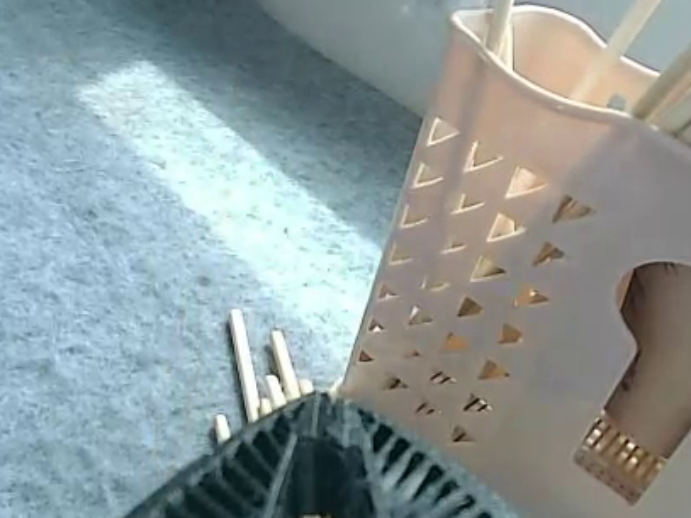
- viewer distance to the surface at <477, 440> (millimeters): 258
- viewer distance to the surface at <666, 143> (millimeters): 186
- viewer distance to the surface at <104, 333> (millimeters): 307
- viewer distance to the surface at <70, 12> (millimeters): 575
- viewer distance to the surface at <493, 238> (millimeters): 230
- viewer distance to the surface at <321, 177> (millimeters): 468
